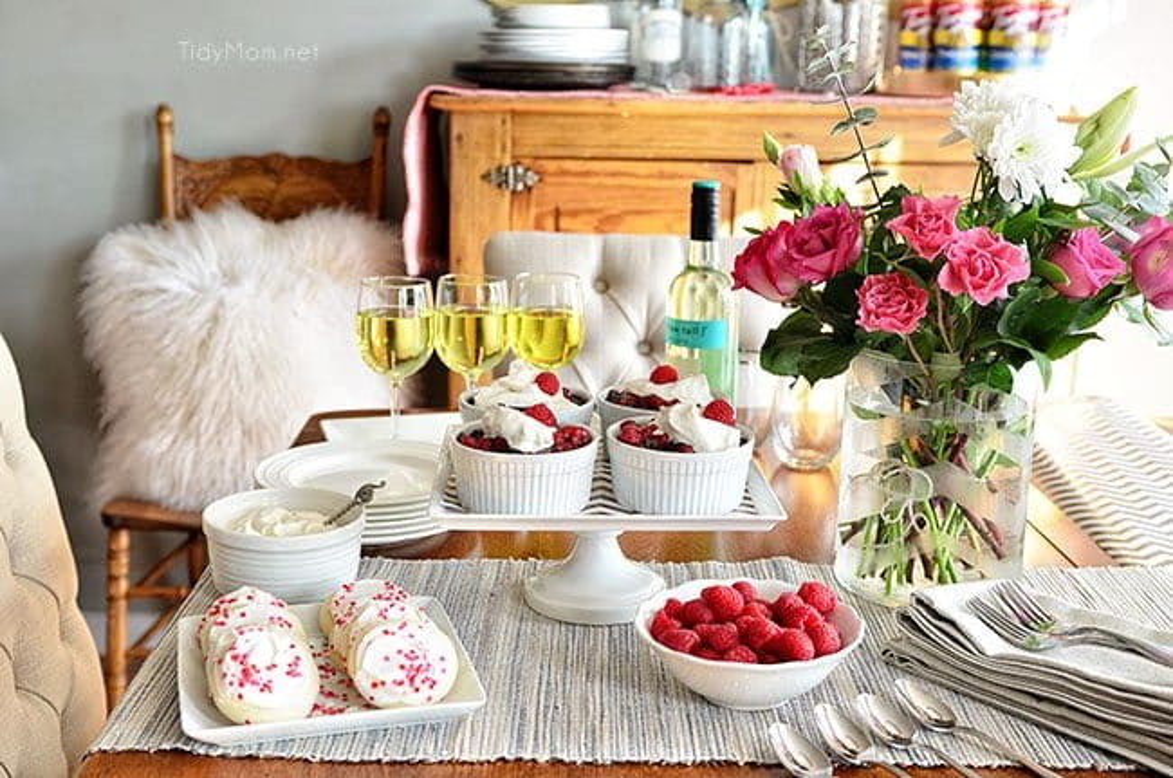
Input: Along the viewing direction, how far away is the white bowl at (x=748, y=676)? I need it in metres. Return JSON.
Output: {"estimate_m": 1.46}
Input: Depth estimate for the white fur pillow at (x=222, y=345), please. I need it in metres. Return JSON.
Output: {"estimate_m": 2.91}
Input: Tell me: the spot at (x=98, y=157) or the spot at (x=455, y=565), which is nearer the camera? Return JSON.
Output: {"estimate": "spot at (x=455, y=565)"}
